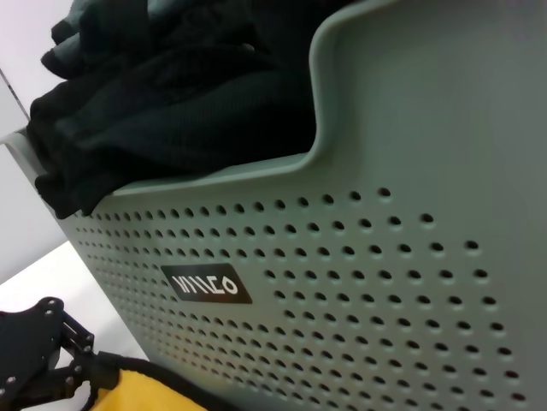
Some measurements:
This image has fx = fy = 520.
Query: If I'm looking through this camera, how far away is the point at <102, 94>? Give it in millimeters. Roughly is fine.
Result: 242 millimeters
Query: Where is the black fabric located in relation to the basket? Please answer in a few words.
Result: In the basket, draped over its rim.
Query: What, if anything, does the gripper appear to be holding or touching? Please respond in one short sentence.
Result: The gripper appears to be touching a yellow fabric item with a black edge.
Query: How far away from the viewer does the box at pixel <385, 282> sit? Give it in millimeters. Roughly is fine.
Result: 175 millimeters
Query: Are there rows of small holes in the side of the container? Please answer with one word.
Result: Yes
